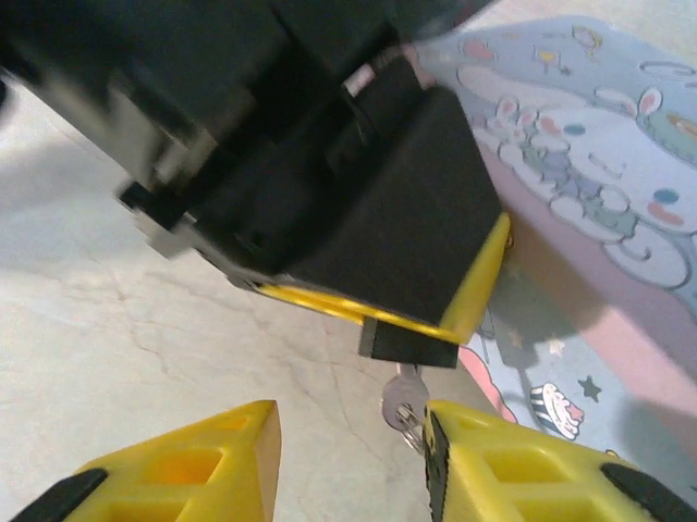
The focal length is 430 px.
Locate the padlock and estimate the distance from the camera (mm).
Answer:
(407, 342), 119 mm

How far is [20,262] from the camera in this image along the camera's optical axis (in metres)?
0.238

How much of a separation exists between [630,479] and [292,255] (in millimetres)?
67

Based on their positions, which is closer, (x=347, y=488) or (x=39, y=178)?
(x=347, y=488)

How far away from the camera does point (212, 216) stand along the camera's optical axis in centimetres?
8.1

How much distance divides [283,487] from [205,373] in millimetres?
61

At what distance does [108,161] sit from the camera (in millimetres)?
283

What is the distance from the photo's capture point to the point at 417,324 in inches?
3.88

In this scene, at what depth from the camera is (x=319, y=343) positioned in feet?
0.647

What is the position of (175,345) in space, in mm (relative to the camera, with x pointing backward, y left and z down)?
(-202, 79, 39)

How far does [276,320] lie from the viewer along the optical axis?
0.675 ft

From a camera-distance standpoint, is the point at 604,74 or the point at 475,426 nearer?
the point at 475,426

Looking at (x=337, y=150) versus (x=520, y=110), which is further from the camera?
(x=520, y=110)

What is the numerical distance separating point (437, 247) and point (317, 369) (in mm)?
110

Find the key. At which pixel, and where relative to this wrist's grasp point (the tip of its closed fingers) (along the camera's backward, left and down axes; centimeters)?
(404, 392), offset (-2.7, -1.6, 0.1)

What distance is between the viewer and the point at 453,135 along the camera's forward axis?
0.330 feet

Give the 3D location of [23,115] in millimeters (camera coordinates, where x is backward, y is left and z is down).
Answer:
(-321, 242, -111)

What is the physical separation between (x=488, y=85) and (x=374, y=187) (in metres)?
0.096

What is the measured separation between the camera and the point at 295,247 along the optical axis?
9.0 cm
